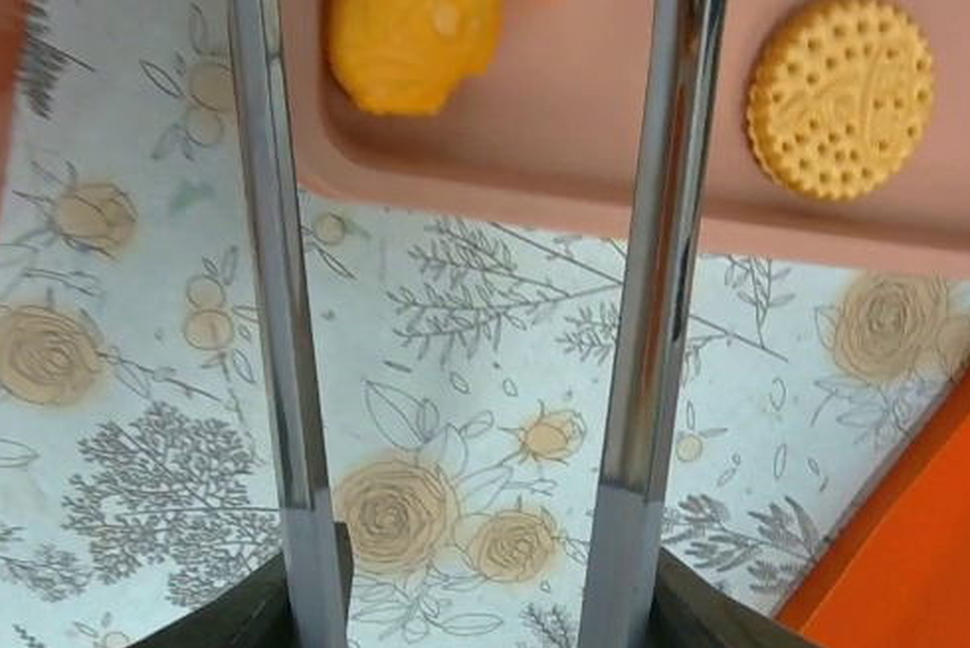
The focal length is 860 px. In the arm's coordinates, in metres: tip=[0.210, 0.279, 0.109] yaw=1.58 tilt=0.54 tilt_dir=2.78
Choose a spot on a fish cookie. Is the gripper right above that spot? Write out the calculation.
Fish cookie: pixel (840, 80)
Where the gripper would land: (399, 371)
Gap right in the image: about 0.109 m
Gap up in the image: about 0.076 m
Image right, in the arm's axes = (cos(yaw), sin(yaw)) = (cos(1.58), sin(1.58)) = (-0.009, 1.000)
Image up, in the arm's axes = (-sin(yaw), cos(yaw)) = (-1.000, -0.009)
Move = gap right * image right + gap up * image up = 0.109 * (-0.009, 1.000) + 0.076 * (-1.000, -0.009) = (-0.077, 0.108) m
Target = tip + move = (0.210, 0.279) + (-0.077, 0.108) = (0.133, 0.387) m
Length of the move = sqrt((-0.077)^2 + 0.108^2) = 0.133 m
Lined up (within 0.02 m)? 0.133 >= 0.02, so no
